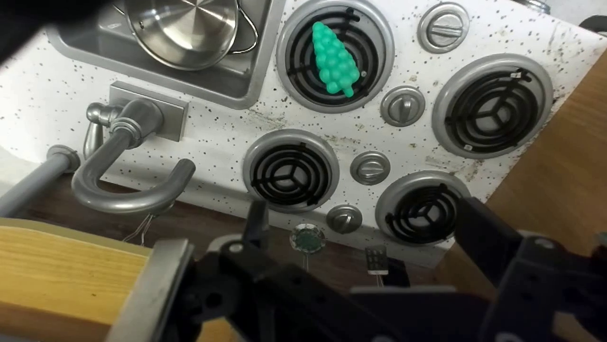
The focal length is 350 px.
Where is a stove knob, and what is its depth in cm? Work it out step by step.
Location: (344, 216)
Opposite edges: (326, 219), (362, 219)
Size in the image = 362 - 326 = 36 px
Physical size ≈ 5.4 cm
Distance from the camera = focal length · physical size / size in the image = 350 · 5.4 / 36 = 52.5 cm
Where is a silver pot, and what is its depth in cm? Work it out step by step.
Location: (184, 29)
Opposite edges: (133, 35), (258, 35)
Size in the image = 258 - 133 = 125 px
Physical size ≈ 14.5 cm
Distance from the camera = focal length · physical size / size in the image = 350 · 14.5 / 125 = 40.6 cm
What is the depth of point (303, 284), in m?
0.09
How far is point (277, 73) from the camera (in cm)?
41.8
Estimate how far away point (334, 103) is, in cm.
41.5
